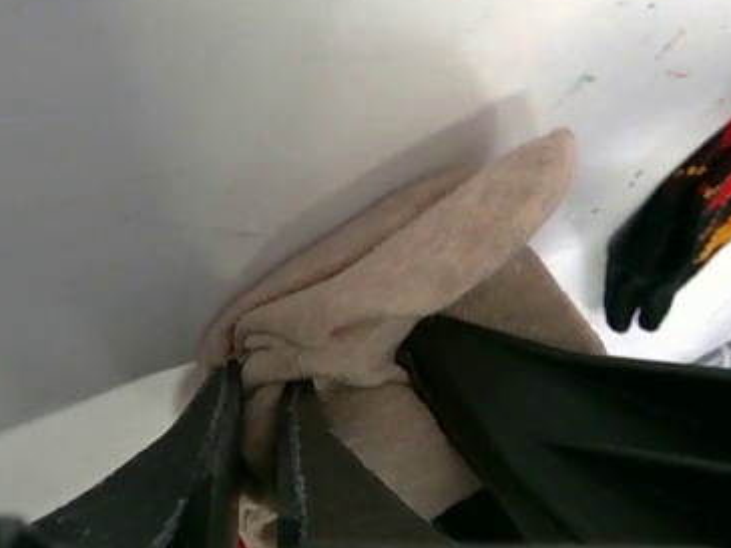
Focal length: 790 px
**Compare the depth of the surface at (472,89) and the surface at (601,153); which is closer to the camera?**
The surface at (472,89).

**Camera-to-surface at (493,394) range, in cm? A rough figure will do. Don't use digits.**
Fifteen centimetres.

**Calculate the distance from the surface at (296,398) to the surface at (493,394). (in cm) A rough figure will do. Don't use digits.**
Four centimetres.

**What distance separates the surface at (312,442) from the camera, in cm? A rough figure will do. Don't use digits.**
Eleven centimetres.

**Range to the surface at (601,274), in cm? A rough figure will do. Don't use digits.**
Twenty-eight centimetres.

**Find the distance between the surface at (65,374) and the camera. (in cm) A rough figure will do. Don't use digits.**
Thirteen centimetres.

